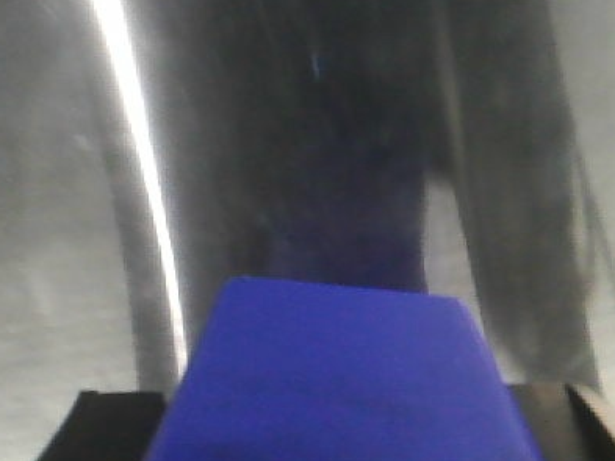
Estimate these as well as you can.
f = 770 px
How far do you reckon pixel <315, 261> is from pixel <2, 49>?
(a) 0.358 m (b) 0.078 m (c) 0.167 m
b
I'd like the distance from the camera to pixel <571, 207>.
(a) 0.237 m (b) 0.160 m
b
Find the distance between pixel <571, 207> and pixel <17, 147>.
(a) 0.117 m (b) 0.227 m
a
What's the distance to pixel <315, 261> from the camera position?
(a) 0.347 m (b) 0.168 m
b
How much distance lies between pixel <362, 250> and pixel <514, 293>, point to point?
0.034 m
